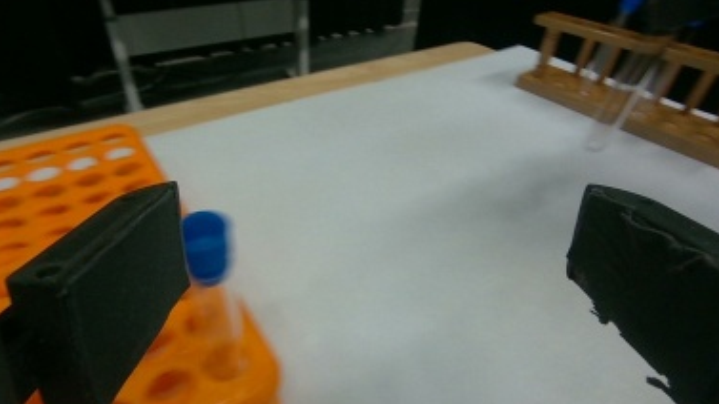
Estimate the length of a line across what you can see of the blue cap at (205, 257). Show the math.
Actual size ≈ 2.2 cm
Endpoints: (205, 212), (205, 284)
Size in the image = 284 − 212 = 72 px
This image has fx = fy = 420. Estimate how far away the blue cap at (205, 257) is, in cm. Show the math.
Distance = focal length × actual size ÷ size in the image = 420 × 2.2 ÷ 72 = 12.8 cm
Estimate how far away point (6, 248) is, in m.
0.209
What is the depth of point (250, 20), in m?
1.741
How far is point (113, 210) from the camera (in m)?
0.075
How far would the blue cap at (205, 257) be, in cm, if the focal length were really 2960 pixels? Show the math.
Distance = focal length × actual size ÷ size in the image = 2960 × 2.2 ÷ 72 = 90.4 cm
